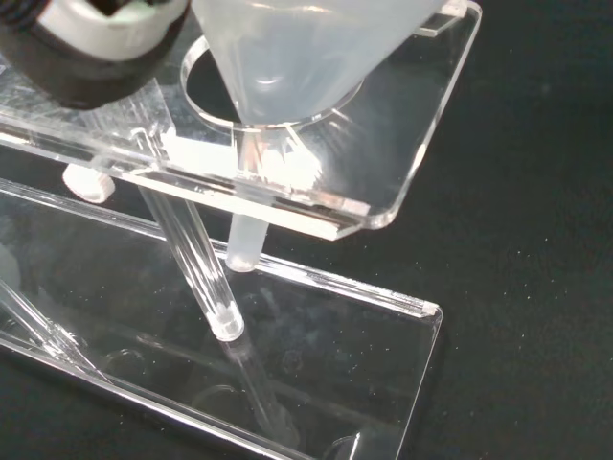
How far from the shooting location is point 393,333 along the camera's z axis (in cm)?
29.3

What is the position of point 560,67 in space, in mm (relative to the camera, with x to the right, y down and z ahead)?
(172, -112, 403)

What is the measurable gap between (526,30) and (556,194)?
0.160m

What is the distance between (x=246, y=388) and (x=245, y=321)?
36 mm

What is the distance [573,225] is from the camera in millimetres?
323

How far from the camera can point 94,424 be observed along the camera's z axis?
284mm

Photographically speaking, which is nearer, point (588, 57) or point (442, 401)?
point (442, 401)

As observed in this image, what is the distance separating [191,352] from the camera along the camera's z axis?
300 millimetres

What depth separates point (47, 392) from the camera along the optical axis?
0.297 meters

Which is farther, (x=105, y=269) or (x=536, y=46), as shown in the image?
(x=536, y=46)

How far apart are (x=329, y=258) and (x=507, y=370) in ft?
0.353

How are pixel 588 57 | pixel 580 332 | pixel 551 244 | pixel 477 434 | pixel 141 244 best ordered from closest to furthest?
1. pixel 477 434
2. pixel 580 332
3. pixel 551 244
4. pixel 141 244
5. pixel 588 57

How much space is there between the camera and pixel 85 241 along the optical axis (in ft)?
1.156

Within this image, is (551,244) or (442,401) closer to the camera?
(442,401)

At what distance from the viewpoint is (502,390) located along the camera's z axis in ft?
0.890

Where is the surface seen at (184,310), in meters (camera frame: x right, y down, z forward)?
(-0.067, 0.043, 0.315)

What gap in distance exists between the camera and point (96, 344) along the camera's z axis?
1.014ft

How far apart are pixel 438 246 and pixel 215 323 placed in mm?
128

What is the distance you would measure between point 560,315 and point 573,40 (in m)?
0.228

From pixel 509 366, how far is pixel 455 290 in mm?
47

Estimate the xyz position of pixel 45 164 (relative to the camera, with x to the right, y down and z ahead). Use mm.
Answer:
(-180, -46, 402)

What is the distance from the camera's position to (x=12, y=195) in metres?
0.384

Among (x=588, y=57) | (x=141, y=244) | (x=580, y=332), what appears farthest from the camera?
(x=588, y=57)
